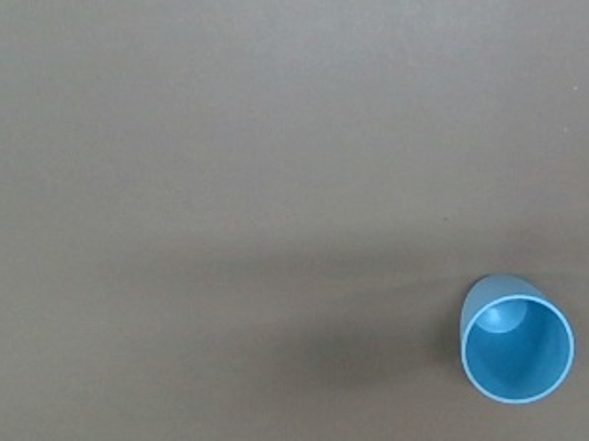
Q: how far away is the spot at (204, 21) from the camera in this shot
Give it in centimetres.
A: 58.8 centimetres
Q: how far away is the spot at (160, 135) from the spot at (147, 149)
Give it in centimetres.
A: 1.6 centimetres
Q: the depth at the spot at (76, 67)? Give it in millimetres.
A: 608 millimetres
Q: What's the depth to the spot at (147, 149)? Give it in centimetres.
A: 61.3 centimetres
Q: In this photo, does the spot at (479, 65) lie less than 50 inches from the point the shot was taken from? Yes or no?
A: yes
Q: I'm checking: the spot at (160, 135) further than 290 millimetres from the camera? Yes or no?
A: yes
